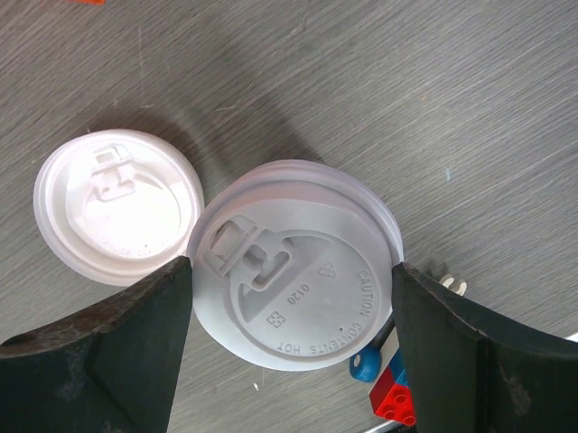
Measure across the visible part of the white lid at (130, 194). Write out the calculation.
Actual size ≈ 9.3 cm
Edges: (47, 243), (188, 162)
Size in pixels = √((188 - 47)² + (243 - 162)²) = 163 px
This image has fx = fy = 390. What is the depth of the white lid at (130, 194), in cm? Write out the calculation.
Distance from the camera = focal length · actual size / size in pixels = 390 · 9.3 / 163 = 22.3 cm
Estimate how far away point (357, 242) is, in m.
0.139
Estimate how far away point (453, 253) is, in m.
0.286
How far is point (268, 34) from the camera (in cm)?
22.6
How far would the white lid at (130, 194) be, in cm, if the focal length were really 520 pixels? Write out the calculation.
Distance from the camera = focal length · actual size / size in pixels = 520 · 9.3 / 163 = 29.7 cm
